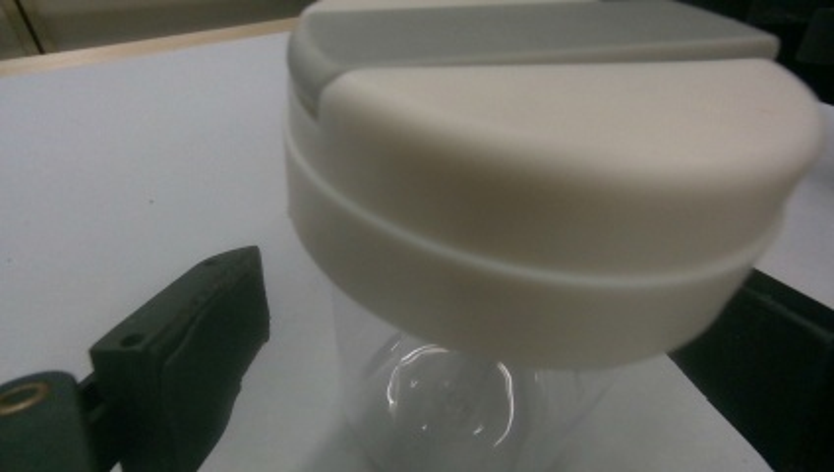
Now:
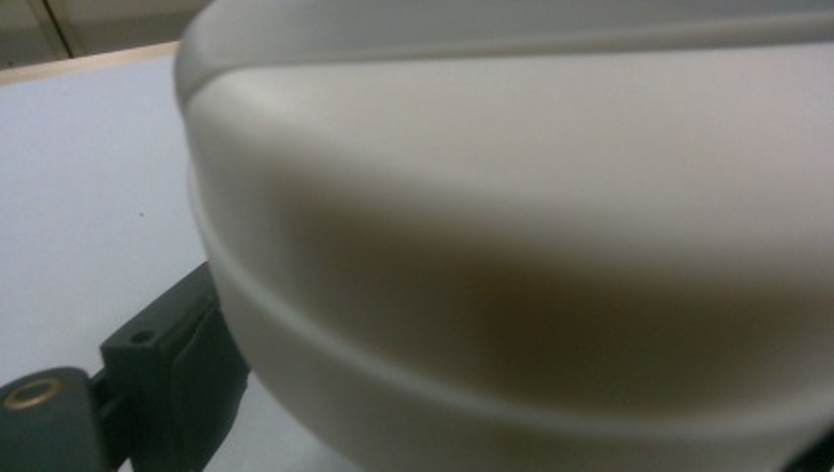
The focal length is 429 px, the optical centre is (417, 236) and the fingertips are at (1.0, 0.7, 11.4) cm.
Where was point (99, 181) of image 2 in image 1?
[106, 171]
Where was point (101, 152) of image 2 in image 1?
[106, 143]
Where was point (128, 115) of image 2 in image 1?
[130, 108]
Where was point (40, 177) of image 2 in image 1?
[47, 167]
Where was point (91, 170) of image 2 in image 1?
[97, 160]
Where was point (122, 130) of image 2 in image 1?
[125, 123]
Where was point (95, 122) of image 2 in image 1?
[97, 116]
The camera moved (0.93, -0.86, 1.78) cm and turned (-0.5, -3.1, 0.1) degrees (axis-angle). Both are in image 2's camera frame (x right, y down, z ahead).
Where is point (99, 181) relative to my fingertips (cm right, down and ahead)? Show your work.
Same point in image 1: (106, 171)
Lens distortion: small
Without the rotation = (106, 171) rotated by (0.5, 3.1, -0.1) degrees = (140, 170)
Disparity in x = 140 − 99 = 41 px
Pixels from centre = 140 − 417 = -277 px
Depth = (focal length × move right − pixels from centre × move ahead) / disparity = (429 × 0.93 − (-277) × 1.78) / 41 = (398.97 − (-493.06)) / 41 = 892.03 / 41 = 21.8 cm
Right of the camera ≈ -16.4 cm
Down from the camera ≈ -2.8 cm
From the fingertips = (right, down, depth) − fingertips = (-16.4, -2.8, 21.8) − (1.0, 0.7, 11.4) = (-17.4, -3.5, 10.4) cm
Would the fingertips close on that exact spot? no
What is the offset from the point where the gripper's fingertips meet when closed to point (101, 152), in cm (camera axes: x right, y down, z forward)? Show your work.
Same point in image 1: (106, 143)
Lens distortion: small
Without the rotation = (106, 143) rotated by (0.5, 3.1, -0.1) degrees = (139, 143)
Disparity in x = 139 − 101 = 38 px
Pixels from centre = 139 − 417 = -278 px
Depth = (focal length × move right − pixels from centre × move ahead) / disparity = (429 × 0.93 − (-278) × 1.78) / 38 = (398.97 − (-494.84)) / 38 = 893.81 / 38 = 23.5 cm
Right of the camera ≈ -17.5 cm
Down from the camera ≈ -4.7 cm
From the fingertips = (right, down, depth) − fingertips = (-17.5, -4.7, 23.5) − (1.0, 0.7, 11.4) = (-18.5, -5.4, 12.1) cm
Would the fingertips close on that exact spot? no
